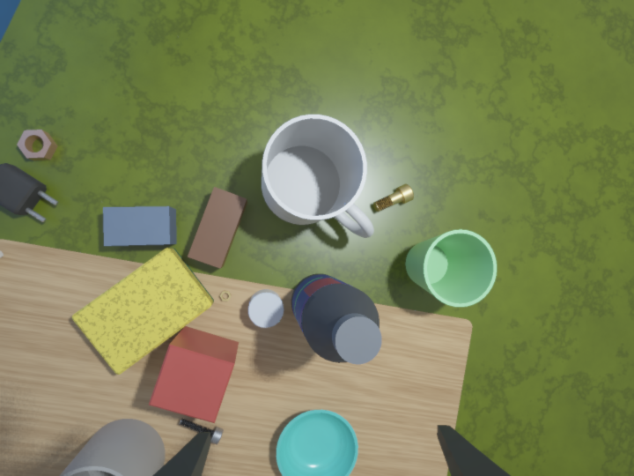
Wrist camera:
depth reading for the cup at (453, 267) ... 45.5 cm
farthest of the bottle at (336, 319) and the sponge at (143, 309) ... the sponge
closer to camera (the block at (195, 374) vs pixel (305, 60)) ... the block at (195, 374)
